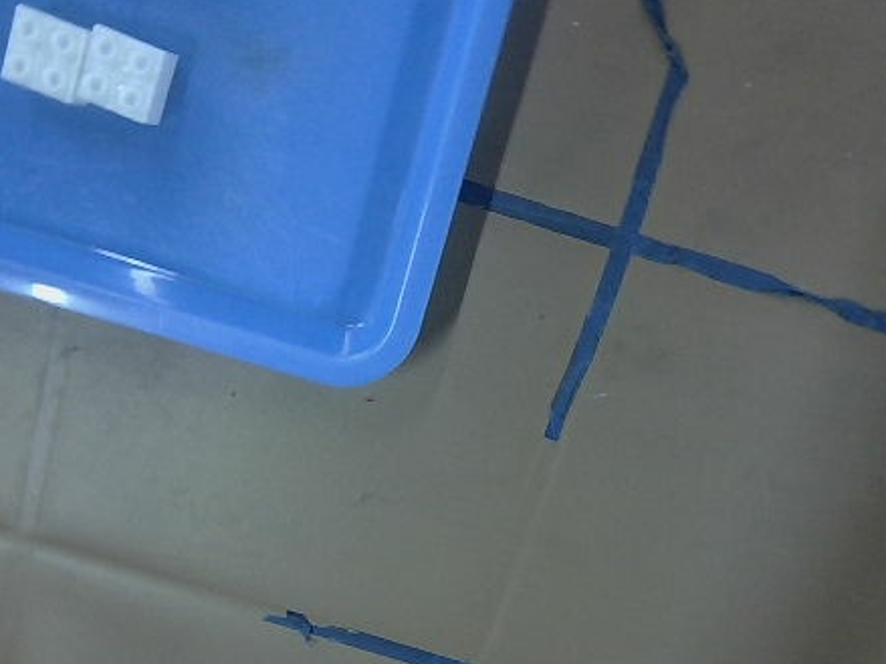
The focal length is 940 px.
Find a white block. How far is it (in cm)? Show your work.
Pixel: (128, 73)
Endpoints: (112, 109), (139, 42)
Apparent span = √((139 − 112)² + (109 − 42)²) = 72 px
Real span ≈ 3.1 cm
Depth = focal length × real span / apparent span = 940 × 3.1 / 72 = 40.5 cm
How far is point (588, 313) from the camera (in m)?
0.45
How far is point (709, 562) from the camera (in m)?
0.48
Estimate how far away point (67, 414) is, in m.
0.47
